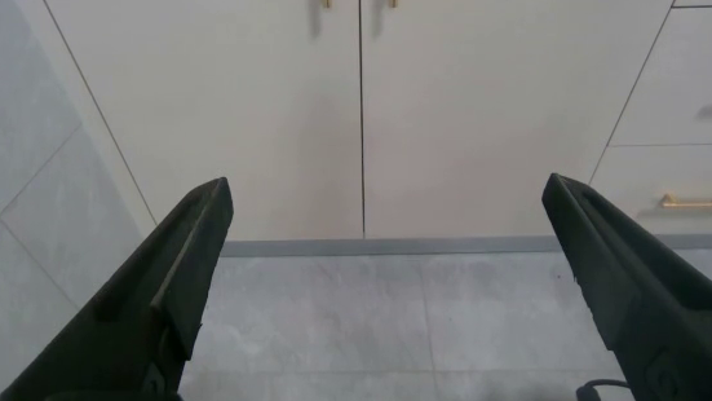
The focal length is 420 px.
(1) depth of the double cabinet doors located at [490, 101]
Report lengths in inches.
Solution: 26.2
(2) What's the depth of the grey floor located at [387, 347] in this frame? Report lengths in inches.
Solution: 32.9
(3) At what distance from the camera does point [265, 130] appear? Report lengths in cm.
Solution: 70.2
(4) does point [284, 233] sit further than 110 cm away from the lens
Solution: No.
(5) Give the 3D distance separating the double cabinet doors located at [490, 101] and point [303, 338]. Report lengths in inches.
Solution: 22.9
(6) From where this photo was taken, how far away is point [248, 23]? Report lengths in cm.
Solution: 58.1
